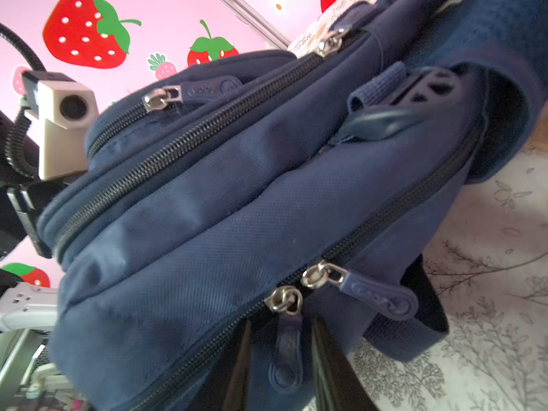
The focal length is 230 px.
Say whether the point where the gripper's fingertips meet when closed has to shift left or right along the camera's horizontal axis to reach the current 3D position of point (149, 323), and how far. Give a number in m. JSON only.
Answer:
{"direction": "left", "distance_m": 0.053}

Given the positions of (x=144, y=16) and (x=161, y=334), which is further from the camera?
(x=144, y=16)

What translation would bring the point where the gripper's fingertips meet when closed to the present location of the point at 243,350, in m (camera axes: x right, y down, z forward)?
(-0.012, -0.003, -0.017)

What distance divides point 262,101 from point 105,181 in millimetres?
82

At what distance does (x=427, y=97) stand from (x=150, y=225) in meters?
0.126

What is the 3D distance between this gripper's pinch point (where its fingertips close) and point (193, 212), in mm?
59

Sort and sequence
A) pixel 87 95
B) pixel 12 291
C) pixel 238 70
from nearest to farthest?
pixel 238 70 < pixel 87 95 < pixel 12 291

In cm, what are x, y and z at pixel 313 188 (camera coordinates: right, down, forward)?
(1.7, -0.7, 9.5)

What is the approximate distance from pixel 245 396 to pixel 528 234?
168mm

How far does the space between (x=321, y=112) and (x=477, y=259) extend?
0.441ft

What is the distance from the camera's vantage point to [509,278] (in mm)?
128

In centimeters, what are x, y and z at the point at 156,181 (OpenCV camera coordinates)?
(-5.4, -1.1, 10.7)

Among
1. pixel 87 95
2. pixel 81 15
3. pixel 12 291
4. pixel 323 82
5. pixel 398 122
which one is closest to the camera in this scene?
pixel 398 122

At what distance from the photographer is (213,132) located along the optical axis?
0.362ft

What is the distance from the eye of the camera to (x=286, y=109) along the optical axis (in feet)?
0.361

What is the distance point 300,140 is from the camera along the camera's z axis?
11.0cm

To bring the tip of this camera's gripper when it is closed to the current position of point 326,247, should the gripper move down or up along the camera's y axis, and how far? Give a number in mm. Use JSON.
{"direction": "up", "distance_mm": 32}

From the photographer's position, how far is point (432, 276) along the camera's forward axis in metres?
0.162

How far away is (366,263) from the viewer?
3.91 inches

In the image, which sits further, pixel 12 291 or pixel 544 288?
pixel 12 291

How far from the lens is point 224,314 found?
0.311 ft

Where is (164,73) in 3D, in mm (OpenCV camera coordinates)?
(-325, -368, 686)

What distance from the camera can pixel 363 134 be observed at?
100 millimetres

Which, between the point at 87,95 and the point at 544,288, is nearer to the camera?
the point at 544,288

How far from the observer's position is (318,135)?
112mm

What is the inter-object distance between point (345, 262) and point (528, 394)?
0.375 feet

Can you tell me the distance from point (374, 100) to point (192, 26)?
31.74 inches
